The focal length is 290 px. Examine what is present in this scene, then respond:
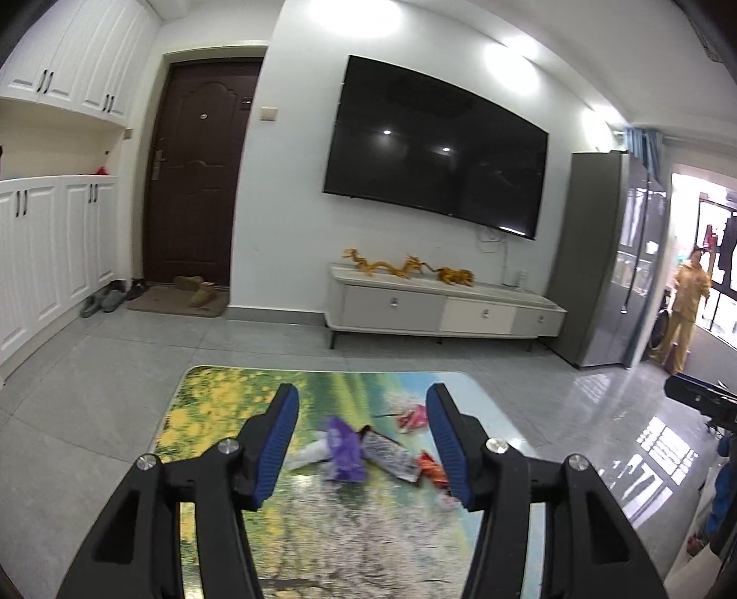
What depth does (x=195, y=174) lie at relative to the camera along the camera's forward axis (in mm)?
1826

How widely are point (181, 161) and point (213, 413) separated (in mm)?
2240

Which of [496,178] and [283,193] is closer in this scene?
[283,193]

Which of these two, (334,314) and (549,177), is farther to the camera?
(549,177)

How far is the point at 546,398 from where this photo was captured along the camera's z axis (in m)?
1.381

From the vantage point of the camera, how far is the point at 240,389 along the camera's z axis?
43.8 centimetres

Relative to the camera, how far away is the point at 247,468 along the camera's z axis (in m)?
0.070

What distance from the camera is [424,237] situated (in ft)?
5.837

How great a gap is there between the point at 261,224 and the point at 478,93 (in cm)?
168.2

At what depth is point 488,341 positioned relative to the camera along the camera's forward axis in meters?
2.058

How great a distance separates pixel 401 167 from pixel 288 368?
4.061 feet

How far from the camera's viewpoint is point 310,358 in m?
1.438

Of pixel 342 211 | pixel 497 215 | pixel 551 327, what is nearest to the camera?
pixel 342 211

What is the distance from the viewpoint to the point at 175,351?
1.222 m

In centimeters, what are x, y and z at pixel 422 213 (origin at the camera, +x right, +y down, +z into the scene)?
(33.1, -53.1, 172.3)

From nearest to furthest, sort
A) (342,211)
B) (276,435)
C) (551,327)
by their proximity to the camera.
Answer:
(276,435)
(342,211)
(551,327)

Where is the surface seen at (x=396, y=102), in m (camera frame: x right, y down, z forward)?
(0.163, -1.132, 1.400)

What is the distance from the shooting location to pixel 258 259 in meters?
1.609

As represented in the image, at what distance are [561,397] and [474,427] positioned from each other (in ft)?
5.962

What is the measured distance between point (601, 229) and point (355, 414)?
7.329ft

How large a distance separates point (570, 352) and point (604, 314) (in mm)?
411

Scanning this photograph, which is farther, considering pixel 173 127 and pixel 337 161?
pixel 173 127

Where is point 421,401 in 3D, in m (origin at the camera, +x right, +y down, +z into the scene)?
(0.095, 0.182, 0.500)
